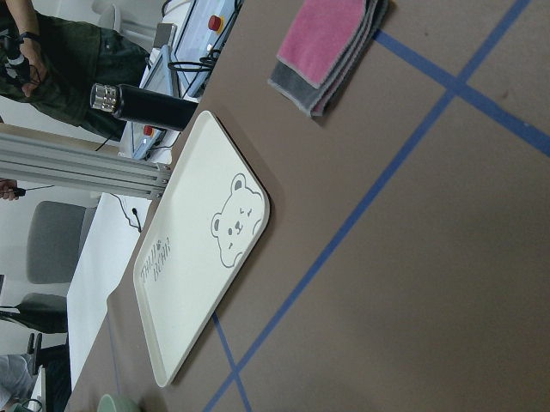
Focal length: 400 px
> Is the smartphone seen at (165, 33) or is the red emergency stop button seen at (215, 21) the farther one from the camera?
smartphone
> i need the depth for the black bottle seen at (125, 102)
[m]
0.779
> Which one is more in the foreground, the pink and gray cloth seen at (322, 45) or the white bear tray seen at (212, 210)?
pink and gray cloth
